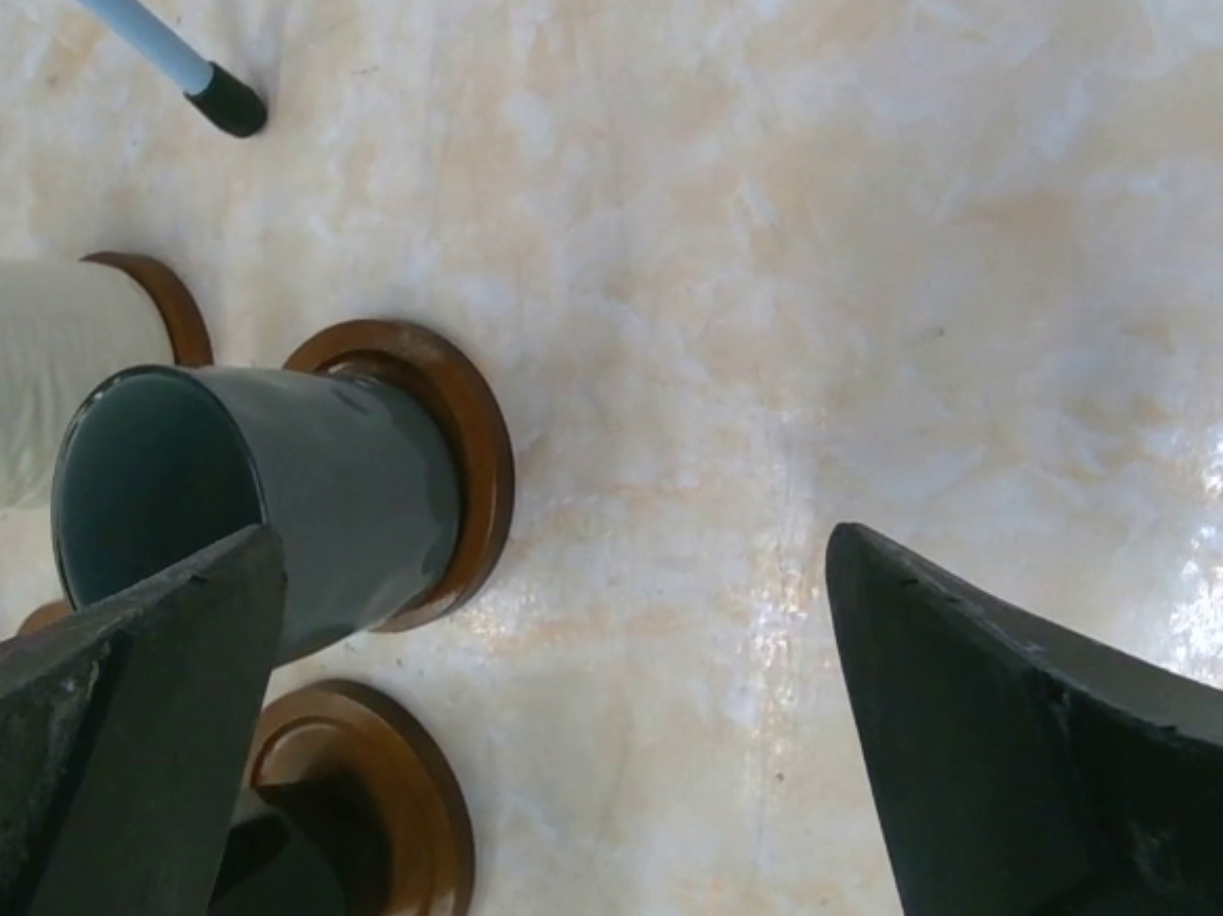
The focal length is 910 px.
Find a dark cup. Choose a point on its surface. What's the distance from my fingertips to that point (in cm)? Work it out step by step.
Where the fingertips would meet: at (554, 543), depth ≈ 14.9 cm
Dark cup: at (173, 465), depth ≈ 28.2 cm
Ahead = object depth − fingertip depth = 28.2 − 14.9 = 13.3 cm
Right of the fingertips ≈ -12.2 cm
Down from the fingertips ≈ -0.6 cm
Total distance = √(ahead² + right² + down²) = √(13.3² + (-12.2)² + (-0.6)²) = 18.1 cm
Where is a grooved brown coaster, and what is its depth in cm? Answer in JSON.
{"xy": [396, 354], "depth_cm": 30.7}
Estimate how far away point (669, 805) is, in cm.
28.0
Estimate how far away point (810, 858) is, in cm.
26.0
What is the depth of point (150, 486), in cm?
27.9
